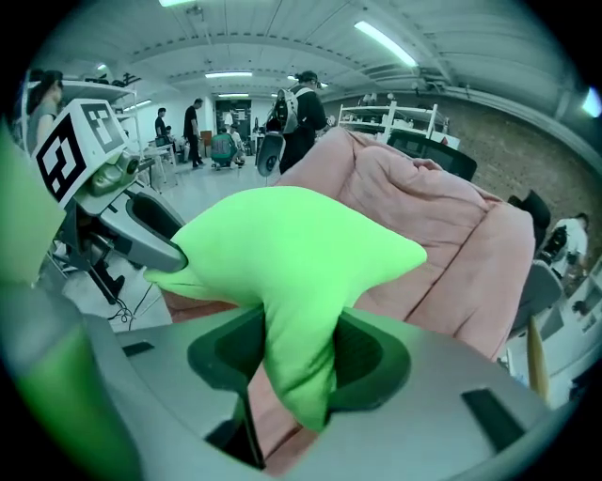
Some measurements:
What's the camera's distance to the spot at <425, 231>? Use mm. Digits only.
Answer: 266
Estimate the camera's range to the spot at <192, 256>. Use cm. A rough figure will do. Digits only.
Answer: 11
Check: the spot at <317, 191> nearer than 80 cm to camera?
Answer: yes
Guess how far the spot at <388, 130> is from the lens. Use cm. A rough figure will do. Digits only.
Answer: 232
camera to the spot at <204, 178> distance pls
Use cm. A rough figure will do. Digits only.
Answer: 229
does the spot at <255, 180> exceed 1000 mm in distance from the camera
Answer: yes
